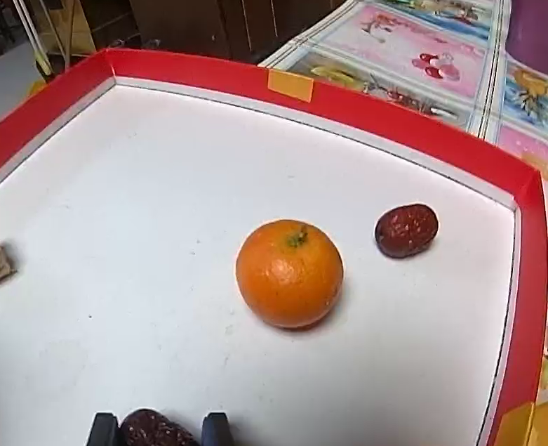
[request] Point (495, 435) — depth (cm)?
[reply] ~11.4 cm
[request] What is the distance between the camera and point (201, 111) (cm)?
[reply] ~24.2 cm
[request] Depth-wise, which is further back, point (489, 287) or point (464, 411)?
[reply] point (489, 287)
[request] Is point (149, 376) less than 8 cm from the camera?
[reply] no
[request] Point (66, 344): less than 7 cm from camera?
[reply] no
